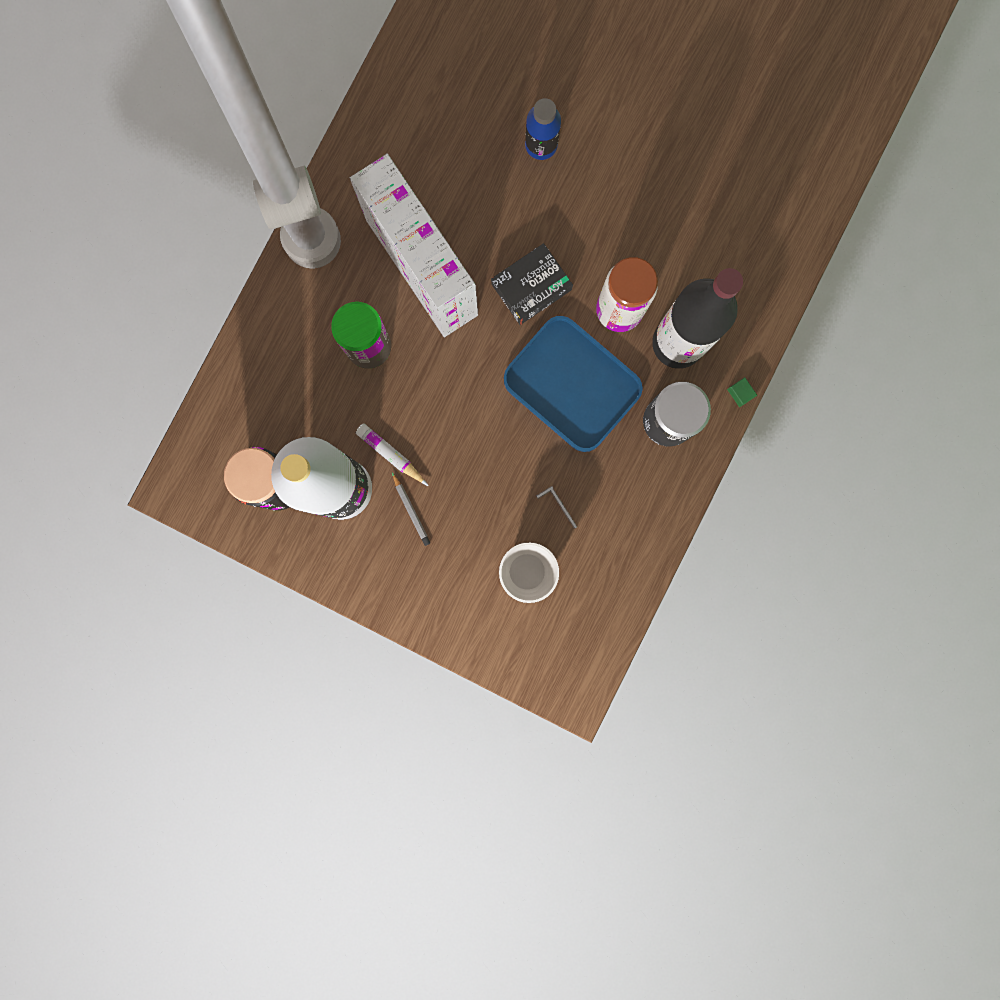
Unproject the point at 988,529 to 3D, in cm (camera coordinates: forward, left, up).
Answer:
(194.4, -100.9, -6.1)

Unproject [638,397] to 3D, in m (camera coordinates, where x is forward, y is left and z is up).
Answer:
(1.335, -0.196, 0.145)

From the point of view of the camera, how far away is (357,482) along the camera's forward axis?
120.3 cm

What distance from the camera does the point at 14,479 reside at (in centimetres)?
194.8

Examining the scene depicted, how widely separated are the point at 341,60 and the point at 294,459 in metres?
1.323

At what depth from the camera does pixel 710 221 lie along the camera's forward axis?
1367mm

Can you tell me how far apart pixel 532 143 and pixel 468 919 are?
1466mm

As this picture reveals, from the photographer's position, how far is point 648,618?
4.369 feet

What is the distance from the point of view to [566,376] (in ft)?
4.428

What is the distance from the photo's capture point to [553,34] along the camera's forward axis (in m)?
1.384

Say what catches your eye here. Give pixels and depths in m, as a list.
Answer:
- bottle (542, 130): 1.289 m
- box (415, 245): 1.203 m

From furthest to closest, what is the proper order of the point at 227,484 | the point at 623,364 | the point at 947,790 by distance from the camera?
the point at 947,790 > the point at 623,364 > the point at 227,484

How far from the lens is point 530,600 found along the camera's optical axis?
4.091 feet

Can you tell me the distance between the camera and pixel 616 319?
1291 mm

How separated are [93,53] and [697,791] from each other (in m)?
1.998

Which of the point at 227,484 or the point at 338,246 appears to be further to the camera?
the point at 338,246

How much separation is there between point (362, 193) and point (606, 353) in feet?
1.314

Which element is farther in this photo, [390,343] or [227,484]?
[390,343]
